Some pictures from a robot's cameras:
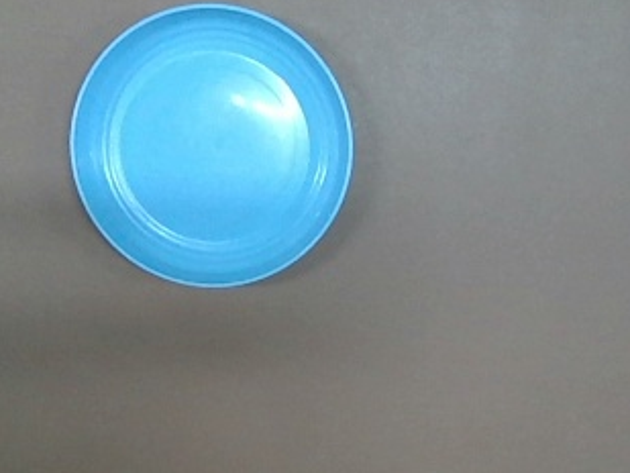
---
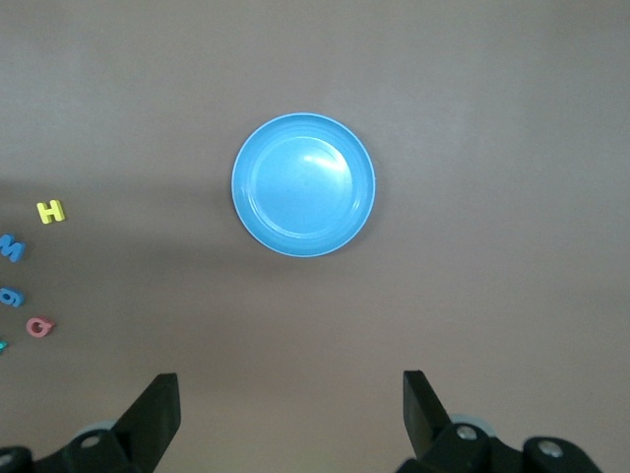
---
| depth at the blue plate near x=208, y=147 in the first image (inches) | 22 |
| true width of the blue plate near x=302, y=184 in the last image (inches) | 8 |
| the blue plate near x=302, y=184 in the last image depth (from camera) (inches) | 21 |
